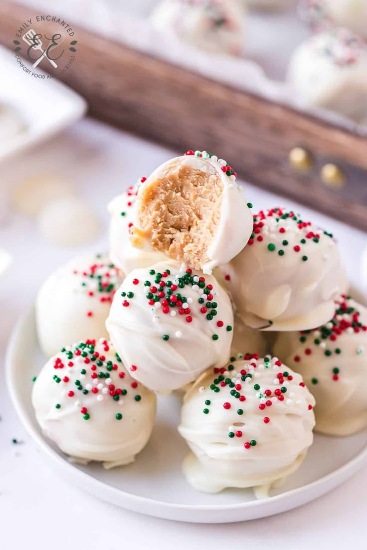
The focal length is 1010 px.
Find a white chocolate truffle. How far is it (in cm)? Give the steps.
Location: (246, 426)
Opposite edges: (191, 484), (295, 373)
Apparent span = sqrt((295 - 191)^2 + (484 - 373)^2) = 152 px
Actual span: about 3.9 cm
Depth = focal length * actual span / apparent span = 1010 * 3.9 / 152 = 25.9 cm
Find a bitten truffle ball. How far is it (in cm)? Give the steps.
Location: (193, 211)
Opposite edges: (141, 185), (247, 239)
Apparent span = sqrt((247 - 141)^2 + (239 - 185)^2) = 119 px
Actual span: about 3.0 cm
Depth = focal length * actual span / apparent span = 1010 * 3.0 / 119 = 25.5 cm
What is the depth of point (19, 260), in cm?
36.8
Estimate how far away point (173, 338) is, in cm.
25.4
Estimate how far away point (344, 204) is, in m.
0.38
